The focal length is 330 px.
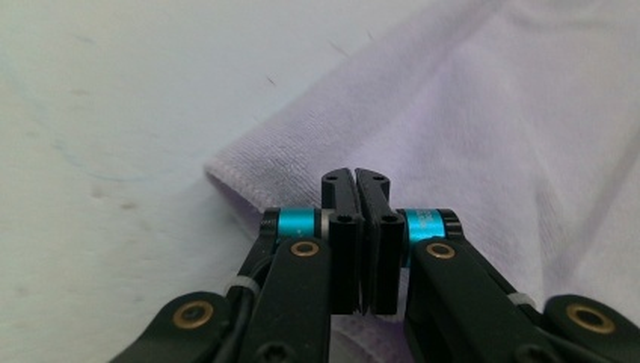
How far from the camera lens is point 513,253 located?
11.6 centimetres

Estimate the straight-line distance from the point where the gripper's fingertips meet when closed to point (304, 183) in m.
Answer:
0.018

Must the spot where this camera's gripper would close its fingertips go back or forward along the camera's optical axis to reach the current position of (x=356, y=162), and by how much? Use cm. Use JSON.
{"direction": "forward", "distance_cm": 2.5}

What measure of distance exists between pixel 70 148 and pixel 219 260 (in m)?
0.080

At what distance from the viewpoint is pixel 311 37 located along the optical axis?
0.574 feet

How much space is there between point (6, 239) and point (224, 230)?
7.6 centimetres

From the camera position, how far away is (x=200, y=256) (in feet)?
0.387

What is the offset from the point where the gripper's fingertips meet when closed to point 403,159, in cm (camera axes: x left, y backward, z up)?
(-2.7, -3.1, 1.7)

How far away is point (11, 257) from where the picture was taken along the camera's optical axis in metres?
0.113

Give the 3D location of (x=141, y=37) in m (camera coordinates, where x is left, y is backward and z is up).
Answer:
(0.091, -0.165, 0.073)

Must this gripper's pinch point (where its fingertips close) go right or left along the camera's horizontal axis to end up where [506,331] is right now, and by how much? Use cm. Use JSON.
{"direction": "right", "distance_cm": 2.0}

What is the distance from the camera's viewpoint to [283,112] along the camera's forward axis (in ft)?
0.468

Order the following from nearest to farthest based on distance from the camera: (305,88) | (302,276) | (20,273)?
1. (302,276)
2. (20,273)
3. (305,88)

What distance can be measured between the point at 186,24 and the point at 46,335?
0.149m

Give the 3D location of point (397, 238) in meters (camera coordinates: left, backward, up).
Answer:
(-0.018, -0.078, -0.013)

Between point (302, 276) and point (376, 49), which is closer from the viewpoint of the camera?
point (302, 276)

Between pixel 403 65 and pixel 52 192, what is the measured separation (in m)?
0.167

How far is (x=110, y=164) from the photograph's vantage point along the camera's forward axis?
0.132m

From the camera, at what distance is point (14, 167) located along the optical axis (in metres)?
0.128

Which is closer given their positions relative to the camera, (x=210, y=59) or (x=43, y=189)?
(x=43, y=189)

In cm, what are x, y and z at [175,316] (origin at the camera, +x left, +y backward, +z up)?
(2.5, -5.5, -2.3)

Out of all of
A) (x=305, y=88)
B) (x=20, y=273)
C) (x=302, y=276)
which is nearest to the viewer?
(x=302, y=276)

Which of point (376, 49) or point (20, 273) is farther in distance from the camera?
point (376, 49)

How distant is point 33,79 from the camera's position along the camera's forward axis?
0.148 meters

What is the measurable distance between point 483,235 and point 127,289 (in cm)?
12.7

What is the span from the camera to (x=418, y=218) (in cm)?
8.4

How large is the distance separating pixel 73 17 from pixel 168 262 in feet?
0.475
